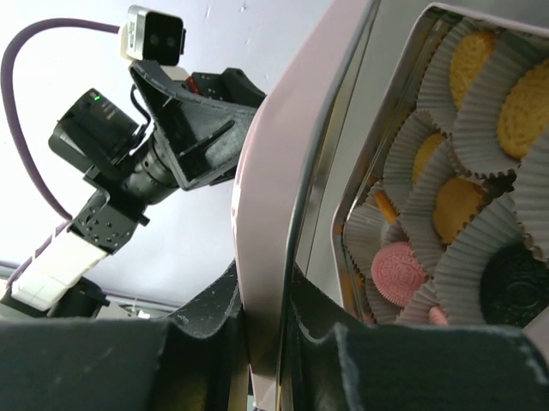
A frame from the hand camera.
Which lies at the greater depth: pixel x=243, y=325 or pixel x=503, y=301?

pixel x=503, y=301

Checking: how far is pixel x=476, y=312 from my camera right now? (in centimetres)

15.7

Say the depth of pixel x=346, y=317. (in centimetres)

7.6

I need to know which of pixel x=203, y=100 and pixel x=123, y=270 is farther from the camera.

pixel x=123, y=270

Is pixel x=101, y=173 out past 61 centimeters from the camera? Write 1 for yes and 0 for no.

0

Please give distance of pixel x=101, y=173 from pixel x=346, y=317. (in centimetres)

32.8

